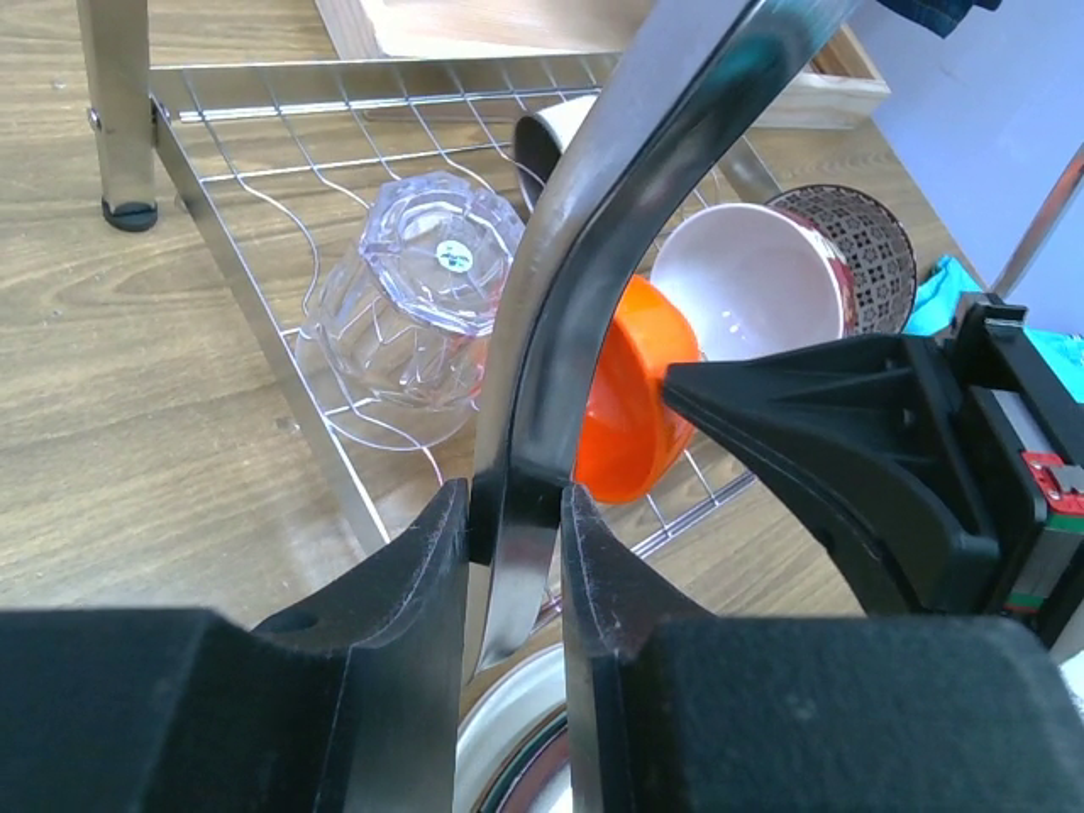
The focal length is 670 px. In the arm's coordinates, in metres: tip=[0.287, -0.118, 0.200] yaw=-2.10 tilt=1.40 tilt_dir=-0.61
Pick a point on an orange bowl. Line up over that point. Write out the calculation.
Orange bowl: pixel (630, 439)
Where the gripper would land: (518, 498)
Gap right in the picture ≈ 0.087 m
Gap up in the picture ≈ 0.072 m
Picture right, in the arm's axes = (cos(yaw), sin(yaw)) = (cos(-2.10), sin(-2.10)) = (-0.505, -0.863)
Picture up, in the arm's axes = (-sin(yaw), cos(yaw)) = (0.863, -0.505)
Move = gap right · picture right + gap up · picture up = 0.087 · (-0.505, -0.863) + 0.072 · (0.863, -0.505) = (0.018, -0.111) m
New position = tip + move = (0.287, -0.118) + (0.018, -0.111) = (0.305, -0.229) m
Distance to move = √(0.018² + (-0.111)²) = 0.112 m
Lined up before the move (within 0.02 m)? 0.112 ≥ 0.02, so no
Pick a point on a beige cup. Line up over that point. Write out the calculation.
Beige cup: pixel (544, 134)
Where the gripper would land: (518, 498)
Gap right in the picture ≈ 0.056 m
Gap up in the picture ≈ 0.271 m
Picture right, in the arm's axes = (cos(yaw), sin(yaw)) = (cos(-2.10), sin(-2.10)) = (-0.505, -0.863)
Picture up, in the arm's axes = (-sin(yaw), cos(yaw)) = (0.863, -0.505)
Move = gap right · picture right + gap up · picture up = 0.056 · (-0.505, -0.863) + 0.271 · (0.863, -0.505) = (0.206, -0.185) m
New position = tip + move = (0.287, -0.118) + (0.206, -0.185) = (0.493, -0.303) m
Distance to move = √(0.206² + (-0.185)²) = 0.277 m
Lined up before the move (within 0.02 m)? 0.277 ≥ 0.02, so no
